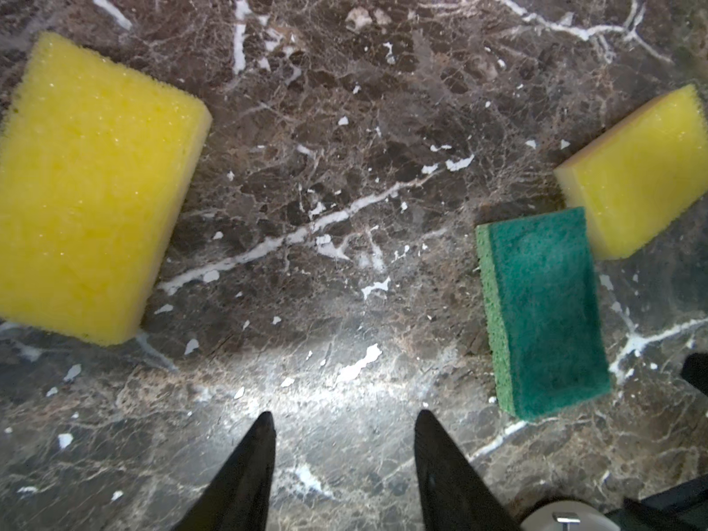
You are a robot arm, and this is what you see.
(1) In image terms, which way, left or right, should the gripper shift to go from the green sponge seen at x=550, y=362 over to the yellow sponge seen at x=81, y=190?
Solution: Left
(2) If a cursor that belongs on the green sponge seen at x=550, y=362 sat on the yellow sponge seen at x=81, y=190 instead, which way would it be off, left or right?
Solution: Left
(3) With y pointing up, when moving the mouse from the green sponge seen at x=550, y=362 to the yellow sponge seen at x=81, y=190, is the vertical offset negative or positive?
Solution: Positive
(4) Which of the yellow sponge seen at x=81, y=190 or the green sponge seen at x=550, y=362 leaves more empty space between itself and the bottom of the image?
Solution: The yellow sponge
